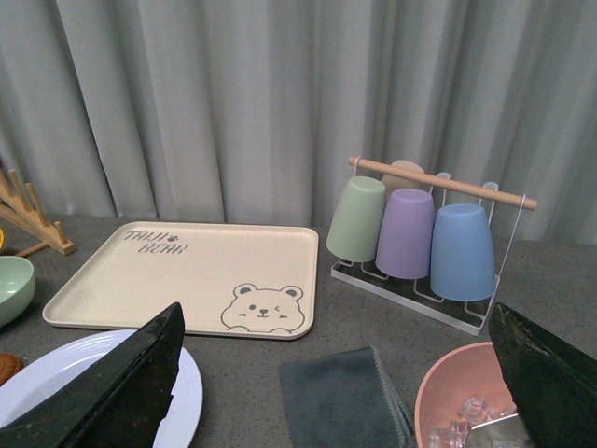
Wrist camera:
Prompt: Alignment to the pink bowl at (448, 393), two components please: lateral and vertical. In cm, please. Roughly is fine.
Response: 13 cm to the right and 24 cm down in the gripper frame.

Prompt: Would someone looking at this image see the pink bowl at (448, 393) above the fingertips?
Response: No.

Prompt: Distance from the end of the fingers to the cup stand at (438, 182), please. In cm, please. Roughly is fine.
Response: Estimated at 43 cm.

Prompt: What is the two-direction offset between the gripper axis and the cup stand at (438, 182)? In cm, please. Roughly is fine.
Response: The sideways and vertical offset from the gripper's axis to the cup stand at (438, 182) is 18 cm to the right and 12 cm down.

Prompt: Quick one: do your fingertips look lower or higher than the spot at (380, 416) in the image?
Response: In the image, the fingertips appear higher than the spot at (380, 416).

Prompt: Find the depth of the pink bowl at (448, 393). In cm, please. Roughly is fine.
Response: I'd say 35 cm.

